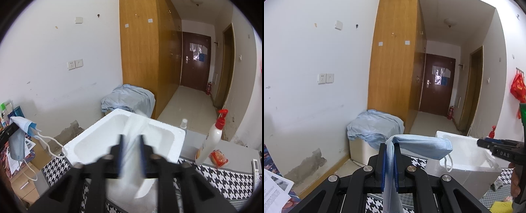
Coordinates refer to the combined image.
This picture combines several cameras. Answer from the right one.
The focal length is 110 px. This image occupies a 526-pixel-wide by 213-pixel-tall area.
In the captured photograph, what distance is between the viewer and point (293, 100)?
55.6 cm

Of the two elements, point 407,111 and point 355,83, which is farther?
point 407,111

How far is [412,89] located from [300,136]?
1.484 metres

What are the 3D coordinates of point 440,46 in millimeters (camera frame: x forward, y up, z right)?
(3330, 2113, 1589)

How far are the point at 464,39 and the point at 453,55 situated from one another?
0.856 m

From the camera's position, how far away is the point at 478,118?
1646 millimetres

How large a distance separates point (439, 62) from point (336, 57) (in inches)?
135.64

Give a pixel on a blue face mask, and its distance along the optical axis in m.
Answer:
(418, 147), 0.118 m

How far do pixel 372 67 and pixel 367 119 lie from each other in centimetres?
70.9

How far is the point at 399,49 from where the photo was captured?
52.87 inches

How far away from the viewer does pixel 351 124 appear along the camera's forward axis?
3.951 feet

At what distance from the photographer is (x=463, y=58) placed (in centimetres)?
289.2

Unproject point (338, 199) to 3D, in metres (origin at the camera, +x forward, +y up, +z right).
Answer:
(0.050, -0.061, -0.037)

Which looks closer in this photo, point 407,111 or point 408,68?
point 408,68

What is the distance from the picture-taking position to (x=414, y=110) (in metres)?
2.236

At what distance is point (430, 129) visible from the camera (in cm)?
258.3

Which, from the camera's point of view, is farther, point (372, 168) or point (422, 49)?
point (422, 49)

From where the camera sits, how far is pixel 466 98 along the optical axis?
2443mm
